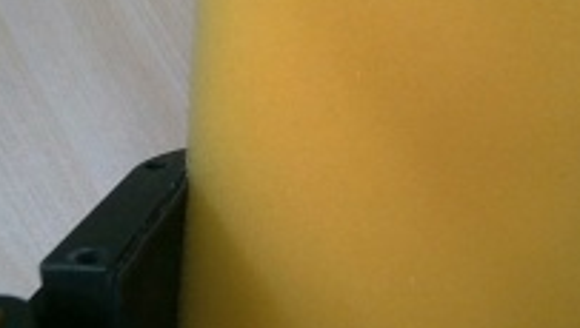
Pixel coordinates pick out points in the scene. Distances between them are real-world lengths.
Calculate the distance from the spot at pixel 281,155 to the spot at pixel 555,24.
Just about 4.0 centimetres.
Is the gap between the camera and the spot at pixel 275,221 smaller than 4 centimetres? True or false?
False
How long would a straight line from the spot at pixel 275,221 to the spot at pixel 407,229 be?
That's roughly 1.7 centimetres.
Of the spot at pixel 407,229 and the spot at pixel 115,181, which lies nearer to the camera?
The spot at pixel 407,229 is nearer.
